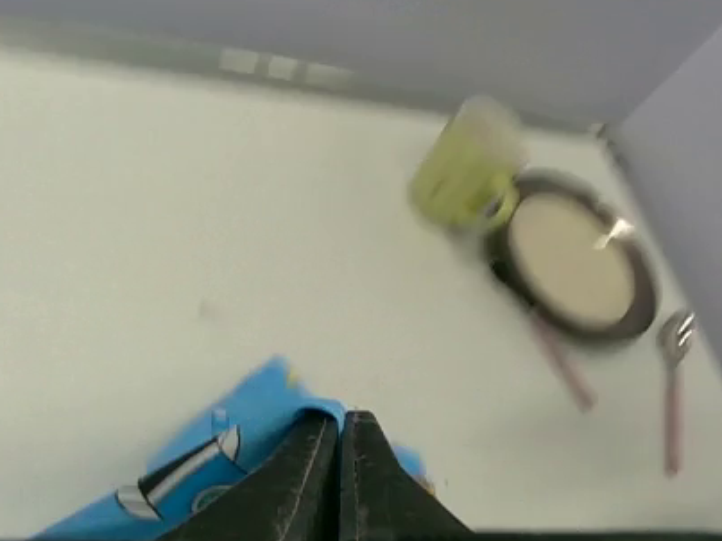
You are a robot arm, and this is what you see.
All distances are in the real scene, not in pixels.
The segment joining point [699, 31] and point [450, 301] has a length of 52.0 cm.
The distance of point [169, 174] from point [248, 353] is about 17.9 cm.
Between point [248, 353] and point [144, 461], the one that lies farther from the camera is point [248, 353].
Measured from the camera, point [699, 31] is 89.9 cm away.
